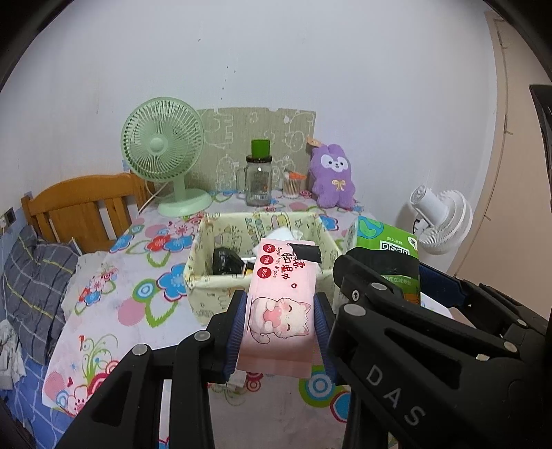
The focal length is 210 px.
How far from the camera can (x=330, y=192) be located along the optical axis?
60.5 cm

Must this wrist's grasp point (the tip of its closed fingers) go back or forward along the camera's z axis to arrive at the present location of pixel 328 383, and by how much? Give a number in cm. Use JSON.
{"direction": "forward", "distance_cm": 8.3}

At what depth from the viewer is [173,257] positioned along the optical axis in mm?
400

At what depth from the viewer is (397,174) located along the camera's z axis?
0.75 metres

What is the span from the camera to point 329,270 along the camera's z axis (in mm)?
243

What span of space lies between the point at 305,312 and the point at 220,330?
0.05 metres

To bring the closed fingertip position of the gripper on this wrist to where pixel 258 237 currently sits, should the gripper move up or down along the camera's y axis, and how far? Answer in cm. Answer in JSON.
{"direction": "up", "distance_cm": 4.1}

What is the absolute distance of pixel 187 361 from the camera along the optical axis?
0.193ft

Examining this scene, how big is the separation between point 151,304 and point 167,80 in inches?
26.02

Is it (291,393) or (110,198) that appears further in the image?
(110,198)

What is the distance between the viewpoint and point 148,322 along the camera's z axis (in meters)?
0.27

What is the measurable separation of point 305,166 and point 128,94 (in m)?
0.70

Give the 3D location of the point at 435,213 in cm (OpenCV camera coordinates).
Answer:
(60.3, -10.8, 64.5)

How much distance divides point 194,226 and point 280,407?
44.8 centimetres

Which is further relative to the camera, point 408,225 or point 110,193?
point 408,225

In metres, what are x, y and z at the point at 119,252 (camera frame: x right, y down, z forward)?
(-0.371, 0.026, 0.394)

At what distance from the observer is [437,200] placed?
635 millimetres

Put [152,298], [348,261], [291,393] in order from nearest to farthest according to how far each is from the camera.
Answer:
[348,261] → [291,393] → [152,298]

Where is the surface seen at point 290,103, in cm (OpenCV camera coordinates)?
(3.9, -44.2, 57.8)

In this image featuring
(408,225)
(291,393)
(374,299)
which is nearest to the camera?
(374,299)

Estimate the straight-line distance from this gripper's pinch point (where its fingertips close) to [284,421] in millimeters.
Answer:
170

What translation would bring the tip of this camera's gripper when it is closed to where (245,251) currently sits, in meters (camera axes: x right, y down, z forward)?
(-0.059, -0.017, 0.250)

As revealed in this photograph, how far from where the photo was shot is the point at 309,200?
0.66 m

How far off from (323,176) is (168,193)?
0.53 metres

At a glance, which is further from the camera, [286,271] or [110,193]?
[110,193]

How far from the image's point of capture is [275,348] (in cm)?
10.3

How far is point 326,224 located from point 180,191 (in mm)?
430
